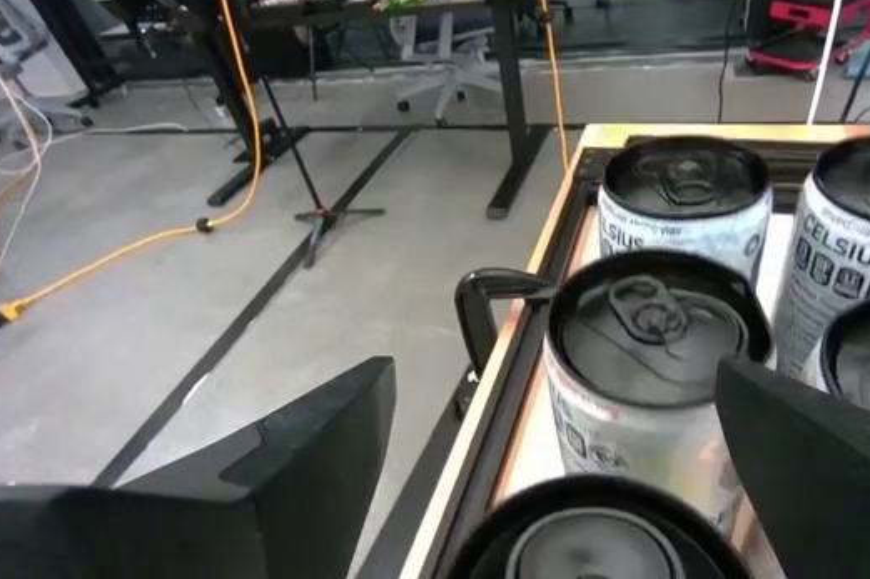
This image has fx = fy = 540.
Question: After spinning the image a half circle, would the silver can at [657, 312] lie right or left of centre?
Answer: left

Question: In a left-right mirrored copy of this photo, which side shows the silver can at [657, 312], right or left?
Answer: left

